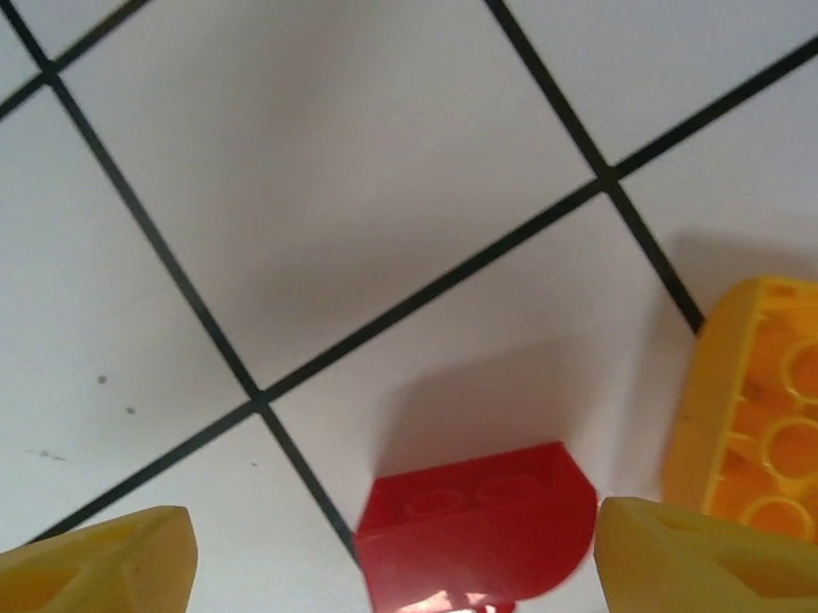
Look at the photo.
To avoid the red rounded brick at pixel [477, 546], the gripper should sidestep left.
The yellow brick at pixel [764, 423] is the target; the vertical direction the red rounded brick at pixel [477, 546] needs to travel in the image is up.
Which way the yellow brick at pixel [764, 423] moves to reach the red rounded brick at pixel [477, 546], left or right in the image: left.
